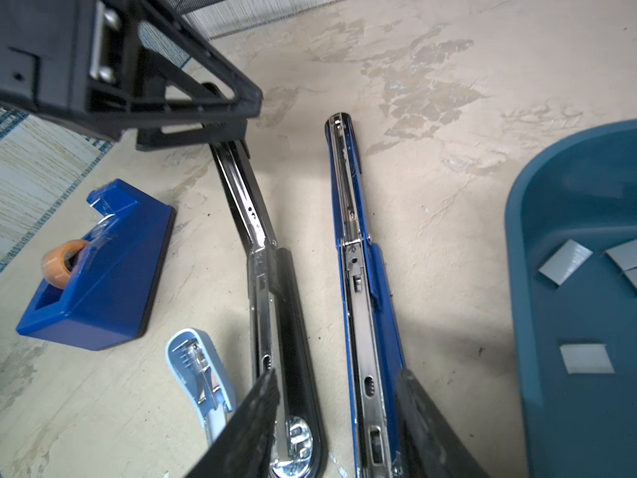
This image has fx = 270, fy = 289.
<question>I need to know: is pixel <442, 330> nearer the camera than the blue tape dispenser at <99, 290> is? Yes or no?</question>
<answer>yes</answer>
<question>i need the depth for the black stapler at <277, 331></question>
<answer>182 millimeters</answer>
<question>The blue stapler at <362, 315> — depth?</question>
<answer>160 millimeters</answer>
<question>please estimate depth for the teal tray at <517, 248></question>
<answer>103 millimeters</answer>
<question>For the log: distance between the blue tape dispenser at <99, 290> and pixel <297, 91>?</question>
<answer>311 millimeters</answer>
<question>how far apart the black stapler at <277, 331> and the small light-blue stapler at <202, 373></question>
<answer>62 millimeters</answer>
